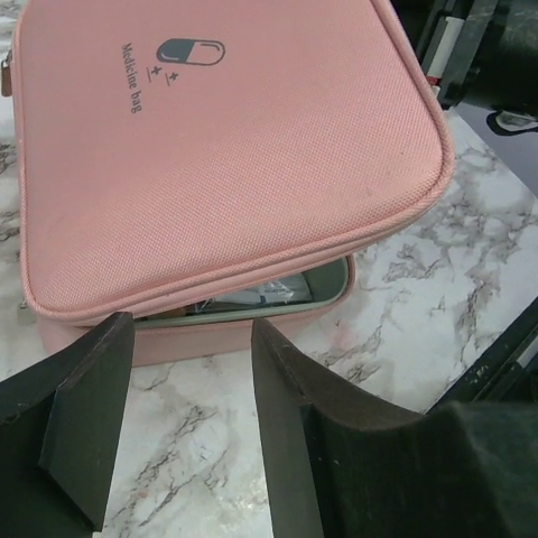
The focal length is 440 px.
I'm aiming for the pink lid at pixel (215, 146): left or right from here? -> right
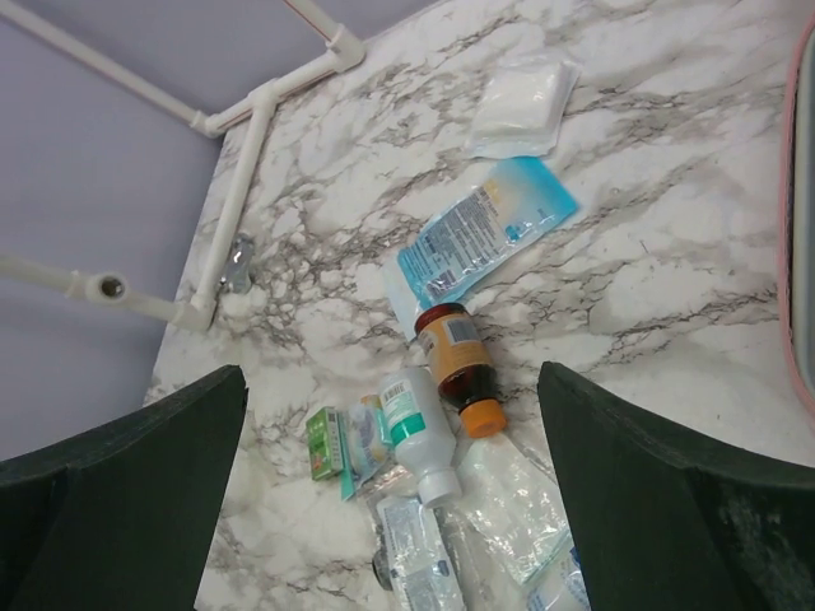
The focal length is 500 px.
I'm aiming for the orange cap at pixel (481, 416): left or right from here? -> right
